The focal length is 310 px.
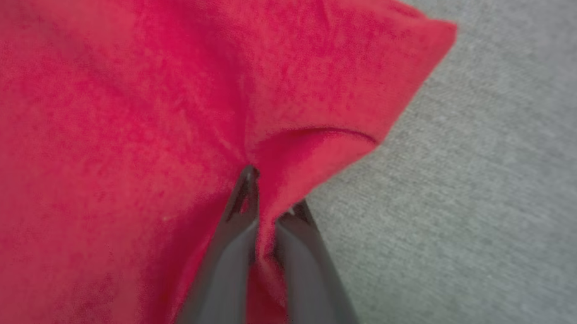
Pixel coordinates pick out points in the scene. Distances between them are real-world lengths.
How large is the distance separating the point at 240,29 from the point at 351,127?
0.04 meters

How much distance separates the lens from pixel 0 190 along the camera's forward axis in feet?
0.32

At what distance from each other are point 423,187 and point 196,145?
7.3 cm

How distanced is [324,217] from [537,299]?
69mm

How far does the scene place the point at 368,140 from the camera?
0.09 m

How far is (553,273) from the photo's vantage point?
10.1cm

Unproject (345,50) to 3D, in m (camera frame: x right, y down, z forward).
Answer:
(0.016, -0.032, 0.089)

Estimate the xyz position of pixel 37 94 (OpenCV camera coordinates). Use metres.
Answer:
(-0.089, -0.024, 0.099)

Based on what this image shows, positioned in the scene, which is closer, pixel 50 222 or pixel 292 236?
pixel 292 236

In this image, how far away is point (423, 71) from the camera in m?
0.09

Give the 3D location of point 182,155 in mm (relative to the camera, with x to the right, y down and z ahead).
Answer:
(-35, -2, 100)

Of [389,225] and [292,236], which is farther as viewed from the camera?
[389,225]

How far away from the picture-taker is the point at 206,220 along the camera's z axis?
0.333 ft

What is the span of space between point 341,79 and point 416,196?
4.4cm

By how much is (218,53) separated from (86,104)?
0.05m

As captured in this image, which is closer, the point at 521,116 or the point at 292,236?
the point at 292,236

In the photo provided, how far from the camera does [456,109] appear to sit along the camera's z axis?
0.10 metres

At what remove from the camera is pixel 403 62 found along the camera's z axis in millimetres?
88

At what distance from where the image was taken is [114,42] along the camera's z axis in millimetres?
94

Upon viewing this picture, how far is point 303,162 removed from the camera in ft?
0.28

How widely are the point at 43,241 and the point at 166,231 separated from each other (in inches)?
1.78
